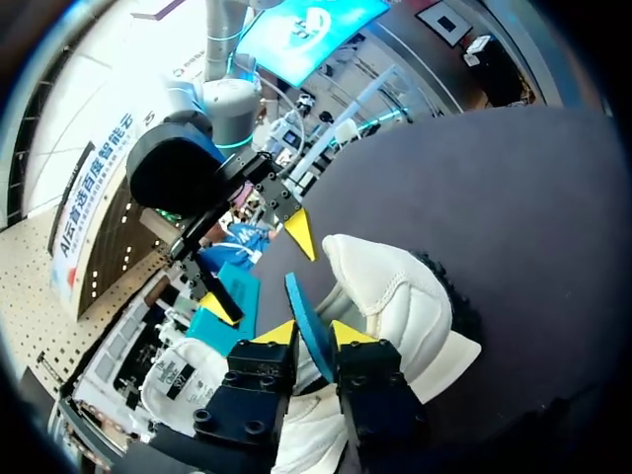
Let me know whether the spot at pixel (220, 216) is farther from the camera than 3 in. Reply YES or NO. YES.
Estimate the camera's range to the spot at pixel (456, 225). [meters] About 0.179 m.
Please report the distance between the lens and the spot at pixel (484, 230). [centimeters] About 14.6 cm.
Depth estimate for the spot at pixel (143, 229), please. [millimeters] About 5781 mm.
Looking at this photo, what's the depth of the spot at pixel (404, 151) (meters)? About 0.371 m.
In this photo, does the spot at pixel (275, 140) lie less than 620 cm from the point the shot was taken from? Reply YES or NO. YES.
